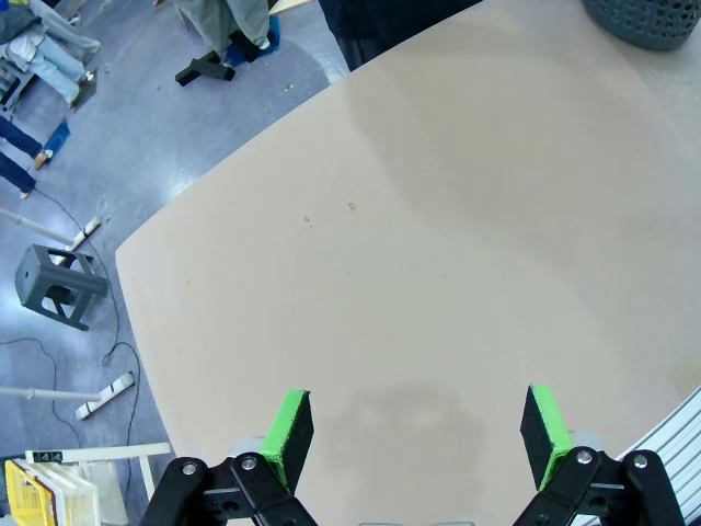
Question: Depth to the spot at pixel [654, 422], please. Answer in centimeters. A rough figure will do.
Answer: about 31cm

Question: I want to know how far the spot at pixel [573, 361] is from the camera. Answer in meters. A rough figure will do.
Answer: about 0.35m

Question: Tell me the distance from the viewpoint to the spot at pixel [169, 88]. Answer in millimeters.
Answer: about 2019mm

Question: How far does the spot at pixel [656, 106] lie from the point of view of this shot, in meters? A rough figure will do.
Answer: about 0.38m

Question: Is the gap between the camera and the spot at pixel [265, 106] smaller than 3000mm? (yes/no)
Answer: yes

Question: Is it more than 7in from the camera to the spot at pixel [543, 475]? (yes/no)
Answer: no

